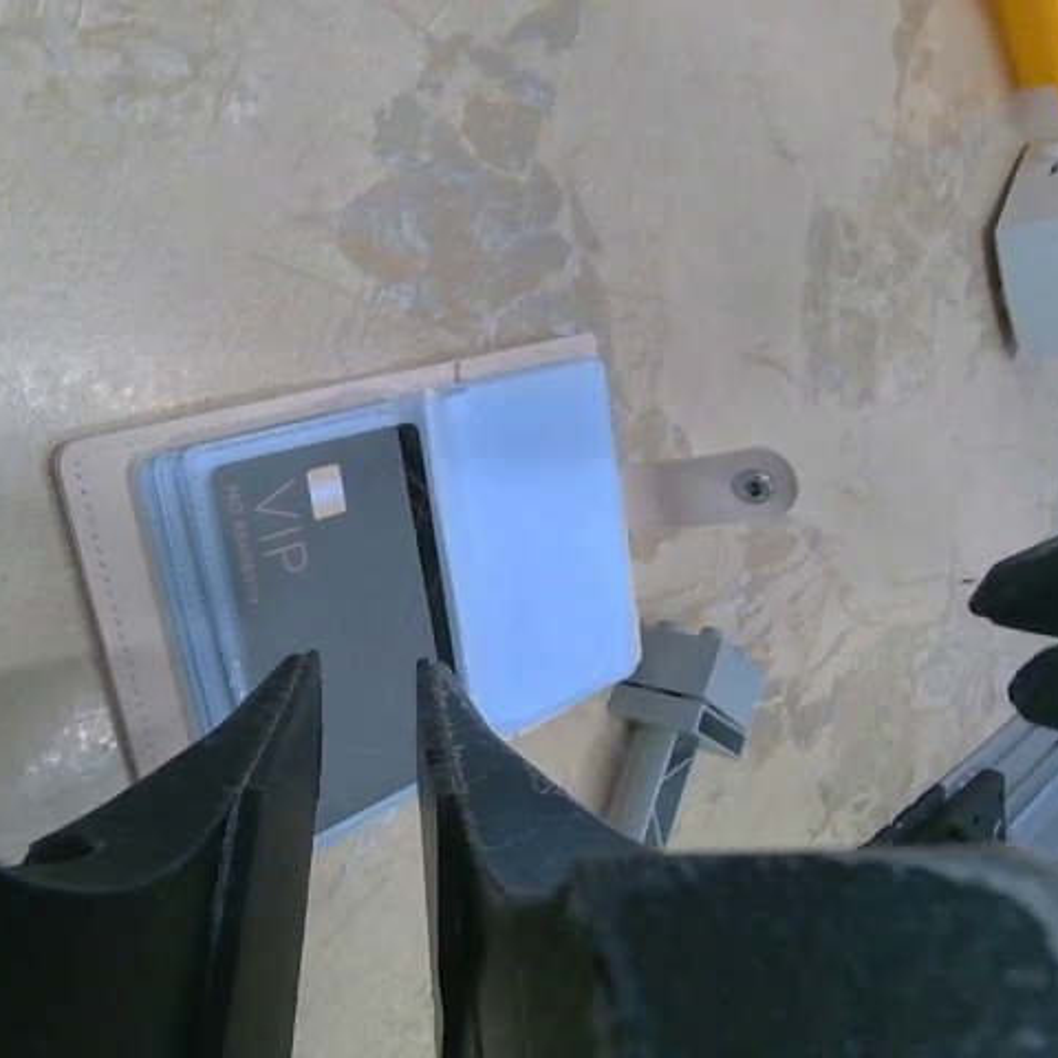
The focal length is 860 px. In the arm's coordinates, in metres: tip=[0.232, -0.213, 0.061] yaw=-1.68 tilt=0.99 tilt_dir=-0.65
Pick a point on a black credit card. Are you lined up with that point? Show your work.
Black credit card: at (322, 585)
Going straight down, the gripper lands at: (247, 645)
Error right in the picture ~ 0.017 m
Error up in the picture ~ 0.012 m
Picture right, in the arm's axes = (cos(yaw), sin(yaw)) = (cos(-1.68), sin(-1.68)) = (-0.109, -0.994)
Picture up, in the arm's axes = (-sin(yaw), cos(yaw)) = (0.994, -0.109)
Move = error right * picture right + error up * picture up = 0.017 * (-0.109, -0.994) + 0.012 * (0.994, -0.109) = (0.010, -0.018) m
Goal = tip + move = (0.232, -0.213) + (0.010, -0.018) = (0.242, -0.231) m
Distance to move = sqrt(0.010**2 + (-0.018)**2) = 0.021 m
Lined up (within 0.02 m)? 0.021 >= 0.02, so no
